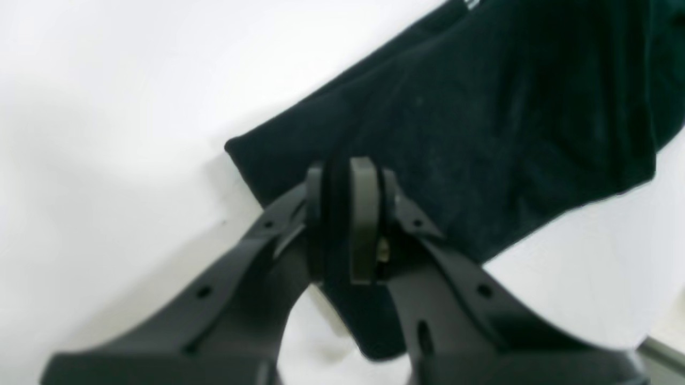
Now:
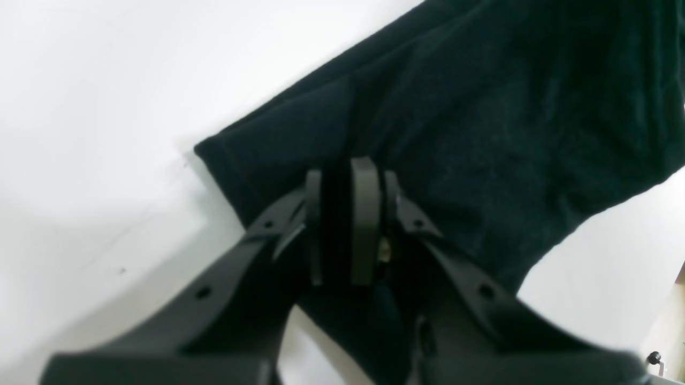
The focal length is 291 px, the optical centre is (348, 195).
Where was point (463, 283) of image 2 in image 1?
on the gripper
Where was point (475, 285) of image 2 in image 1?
on the gripper
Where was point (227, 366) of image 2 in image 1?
on the gripper
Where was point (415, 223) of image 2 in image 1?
on the gripper
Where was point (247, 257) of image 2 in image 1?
on the gripper
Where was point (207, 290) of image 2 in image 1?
on the gripper
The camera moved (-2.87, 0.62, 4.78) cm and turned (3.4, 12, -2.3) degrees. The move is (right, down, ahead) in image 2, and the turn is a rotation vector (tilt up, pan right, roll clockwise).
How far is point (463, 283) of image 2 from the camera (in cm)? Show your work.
In image 1: it moves with the camera, so can't triangulate
Estimated depth ≈ 6.3 cm
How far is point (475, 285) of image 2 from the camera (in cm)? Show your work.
In image 1: it moves with the camera, so can't triangulate
Estimated depth ≈ 6.3 cm
